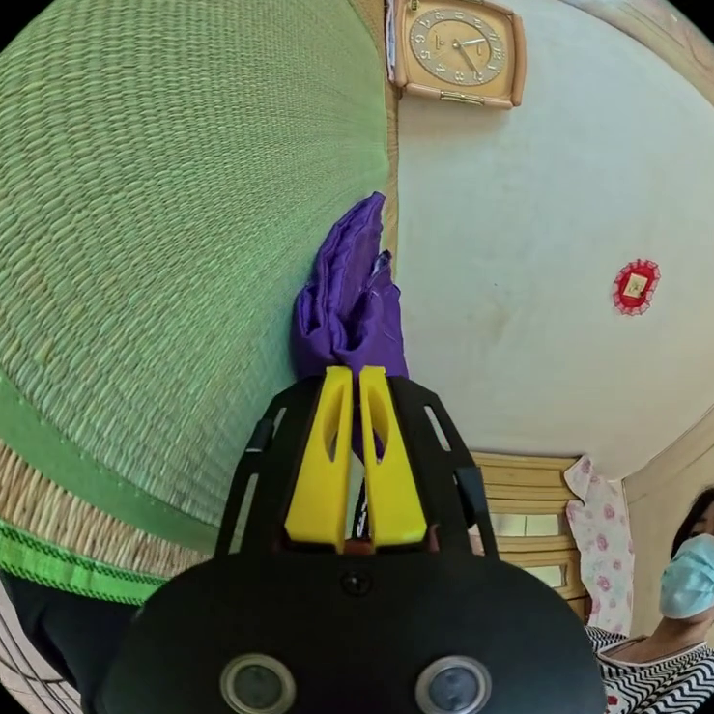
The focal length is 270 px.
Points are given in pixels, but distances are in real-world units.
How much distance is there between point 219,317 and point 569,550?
2297 mm

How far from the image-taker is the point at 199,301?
0.111 metres

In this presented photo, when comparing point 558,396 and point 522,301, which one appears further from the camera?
point 558,396

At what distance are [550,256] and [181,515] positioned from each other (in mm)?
1157

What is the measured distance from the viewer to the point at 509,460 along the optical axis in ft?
5.704

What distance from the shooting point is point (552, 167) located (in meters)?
0.607

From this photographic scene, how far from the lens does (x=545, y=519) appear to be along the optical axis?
4.663 ft

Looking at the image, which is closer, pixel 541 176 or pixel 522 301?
pixel 541 176

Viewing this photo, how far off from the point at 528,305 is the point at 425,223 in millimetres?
535

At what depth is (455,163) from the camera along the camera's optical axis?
0.699 meters

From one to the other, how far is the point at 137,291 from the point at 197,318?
0.114 feet

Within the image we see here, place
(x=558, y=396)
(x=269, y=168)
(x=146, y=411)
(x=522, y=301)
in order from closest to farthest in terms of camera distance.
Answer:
(x=146, y=411)
(x=269, y=168)
(x=522, y=301)
(x=558, y=396)

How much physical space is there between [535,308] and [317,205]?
1.073 metres

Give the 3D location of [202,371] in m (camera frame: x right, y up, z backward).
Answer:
(-0.073, -0.006, -0.116)

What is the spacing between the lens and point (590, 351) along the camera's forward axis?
3.400ft

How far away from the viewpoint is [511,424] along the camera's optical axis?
1558 mm

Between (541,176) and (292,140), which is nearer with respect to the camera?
(292,140)

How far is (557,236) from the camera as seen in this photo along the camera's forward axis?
2.478ft

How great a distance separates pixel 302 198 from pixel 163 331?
0.171m

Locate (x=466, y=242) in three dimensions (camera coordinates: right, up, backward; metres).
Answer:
(0.383, 0.409, -0.874)

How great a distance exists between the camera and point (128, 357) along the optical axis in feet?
0.247

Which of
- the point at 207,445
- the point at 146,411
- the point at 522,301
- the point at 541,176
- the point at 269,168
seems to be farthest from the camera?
the point at 522,301

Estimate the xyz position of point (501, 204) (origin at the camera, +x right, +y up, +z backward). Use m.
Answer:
(0.474, 0.508, -0.747)
